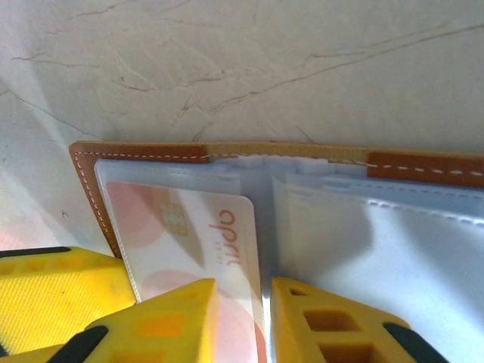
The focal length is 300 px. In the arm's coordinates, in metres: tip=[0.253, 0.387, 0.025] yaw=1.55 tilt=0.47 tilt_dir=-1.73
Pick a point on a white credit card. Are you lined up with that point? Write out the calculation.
White credit card: at (180, 236)
Spot straight below the gripper: (244, 292)
Error right in the picture ≈ -0.022 m
Error up in the picture ≈ 0.016 m
Picture right, in the arm's axes = (cos(yaw), sin(yaw)) = (cos(1.55), sin(1.55)) = (0.021, 1.000)
Picture up, in the arm's axes = (-sin(yaw), cos(yaw)) = (-1.000, 0.021)
Move = error right · picture right + error up · picture up = -0.022 · (0.021, 1.000) + 0.016 · (-1.000, 0.021) = (-0.016, -0.022) m
Target = tip + move = (0.253, 0.387) + (-0.016, -0.022) = (0.237, 0.365) m
Length of the move = √((-0.016)² + (-0.022)²) = 0.027 m
Lined up (within 0.02 m)? 0.027 ≥ 0.02, so no
